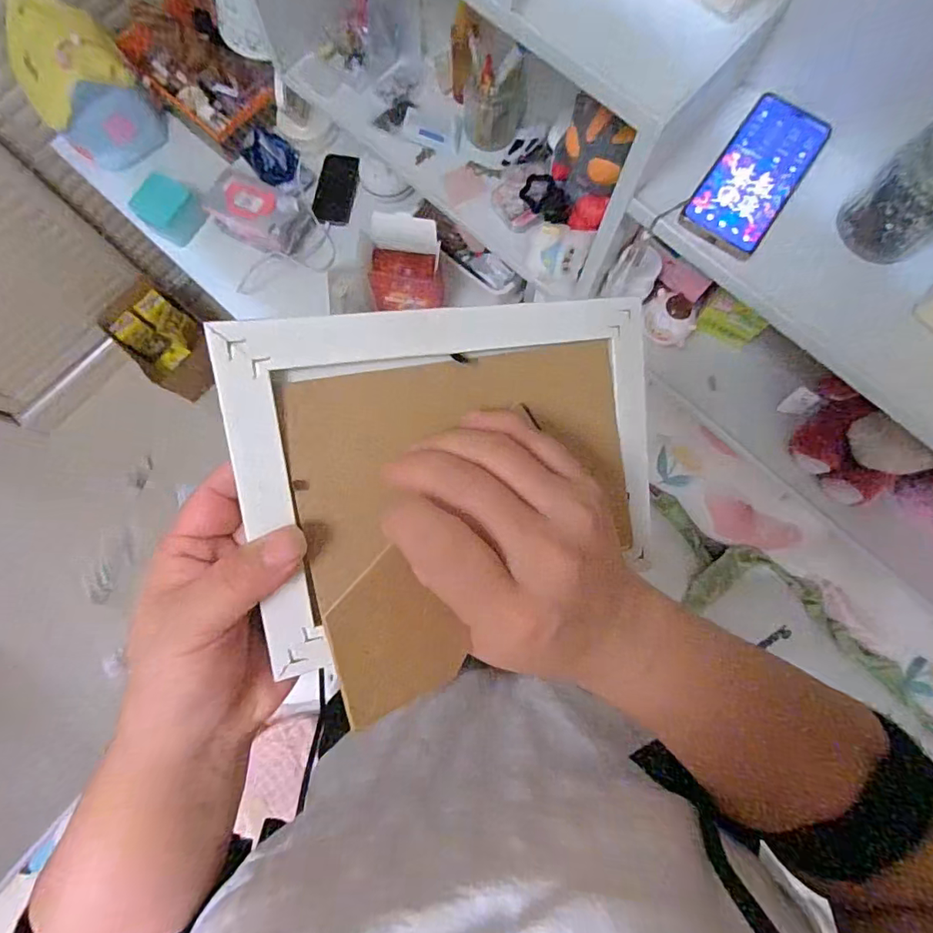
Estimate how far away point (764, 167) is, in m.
0.492
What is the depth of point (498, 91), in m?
0.695
